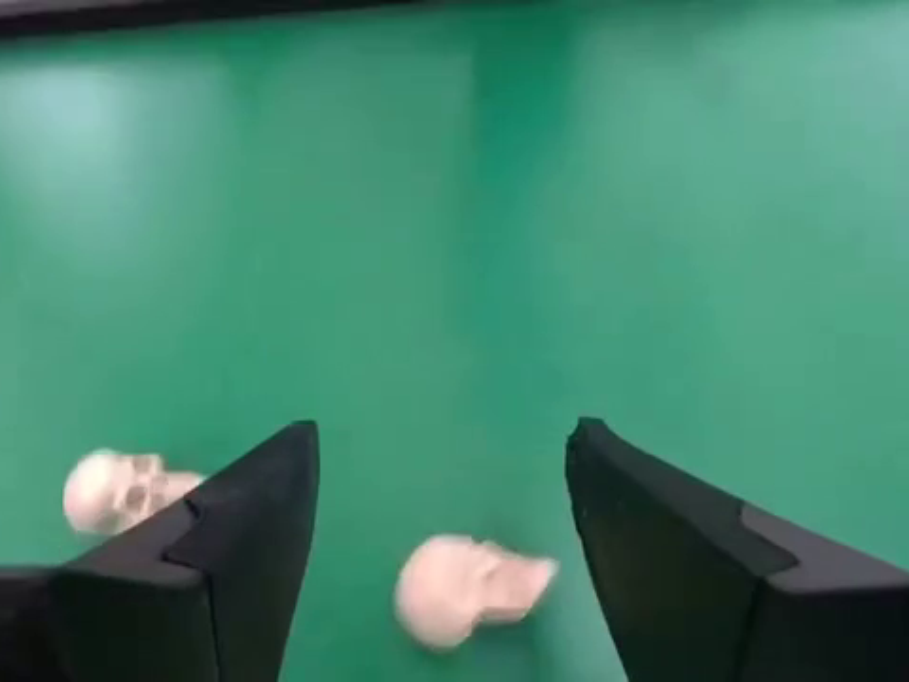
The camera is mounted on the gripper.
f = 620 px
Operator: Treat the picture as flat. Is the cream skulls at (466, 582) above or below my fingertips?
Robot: below
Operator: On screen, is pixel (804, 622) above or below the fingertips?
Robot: below
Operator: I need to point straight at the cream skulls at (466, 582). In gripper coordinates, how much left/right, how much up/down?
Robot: 0.8 cm right and 3.8 cm down
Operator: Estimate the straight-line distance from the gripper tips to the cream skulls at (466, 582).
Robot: 4.0 cm
